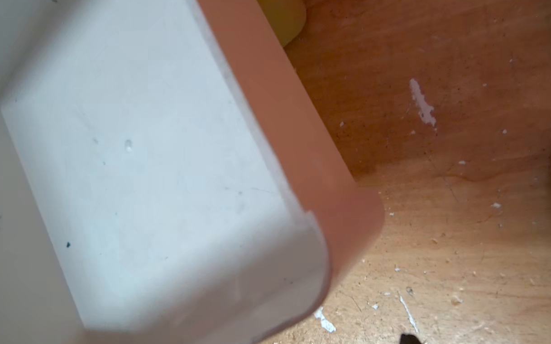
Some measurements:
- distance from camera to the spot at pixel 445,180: 16 cm.
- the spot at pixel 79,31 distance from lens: 18 cm.
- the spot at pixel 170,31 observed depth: 15 cm.
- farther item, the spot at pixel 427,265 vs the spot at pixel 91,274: The spot at pixel 91,274.
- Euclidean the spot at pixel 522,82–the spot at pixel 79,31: 23 cm.
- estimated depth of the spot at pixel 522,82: 14 cm.
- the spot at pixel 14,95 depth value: 22 cm.
